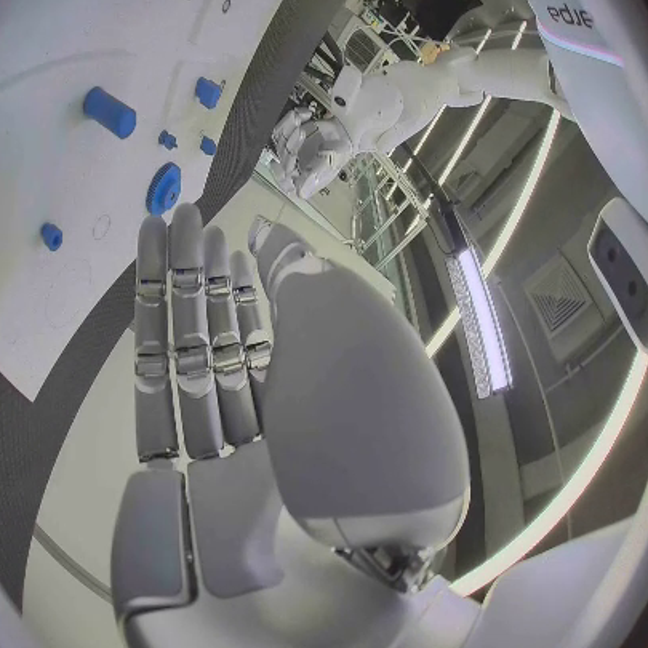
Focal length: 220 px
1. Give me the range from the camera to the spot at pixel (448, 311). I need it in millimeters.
2361 millimeters
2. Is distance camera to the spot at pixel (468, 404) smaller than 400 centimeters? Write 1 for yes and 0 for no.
1
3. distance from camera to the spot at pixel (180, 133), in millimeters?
183 millimeters
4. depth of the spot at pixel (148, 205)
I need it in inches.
7.7 inches
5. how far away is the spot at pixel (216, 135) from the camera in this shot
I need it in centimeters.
28.3 centimeters
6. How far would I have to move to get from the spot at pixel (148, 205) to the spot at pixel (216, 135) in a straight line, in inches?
6.7 inches
